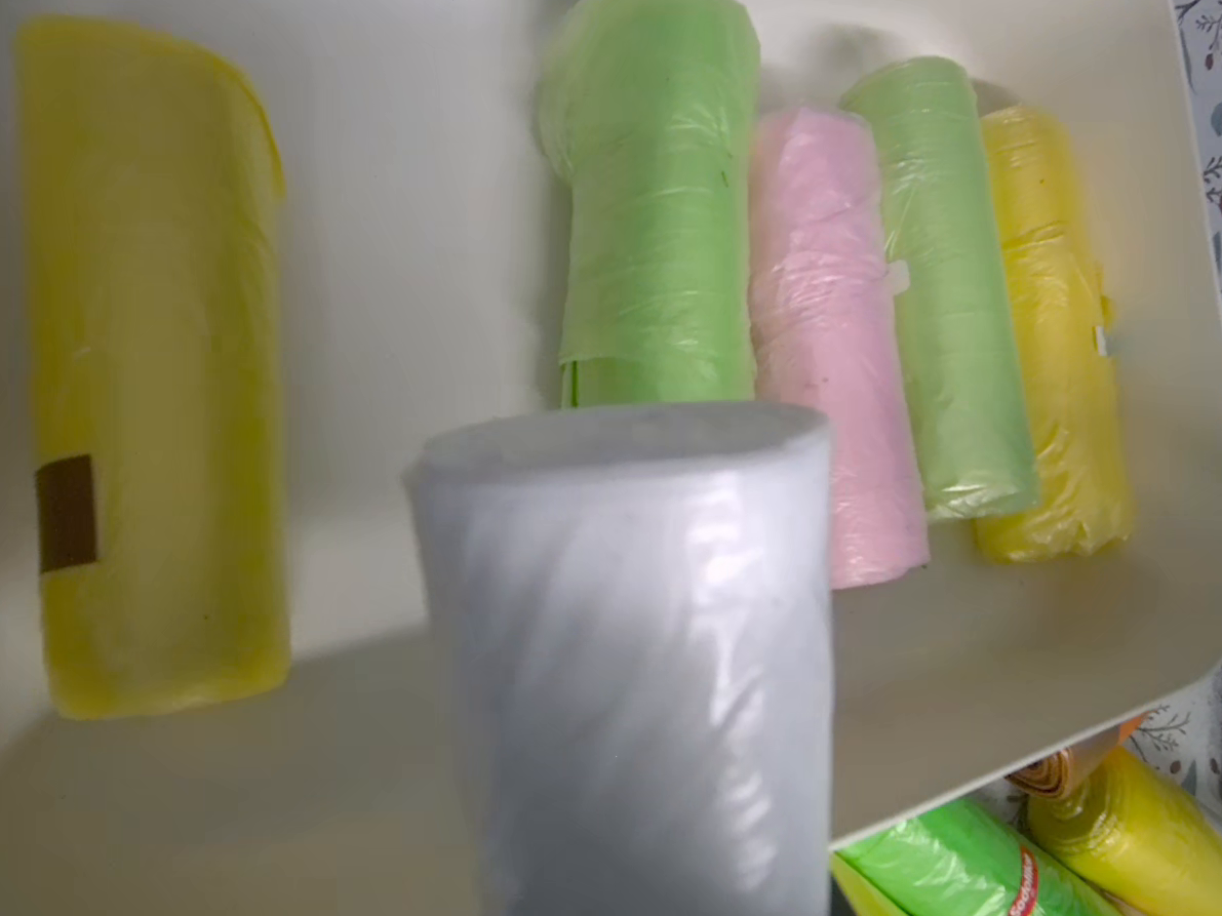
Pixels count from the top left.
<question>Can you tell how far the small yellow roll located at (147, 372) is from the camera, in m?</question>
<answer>Somewhere near 0.135 metres.</answer>
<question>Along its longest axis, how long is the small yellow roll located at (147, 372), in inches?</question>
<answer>It measures roughly 5.1 inches.</answer>
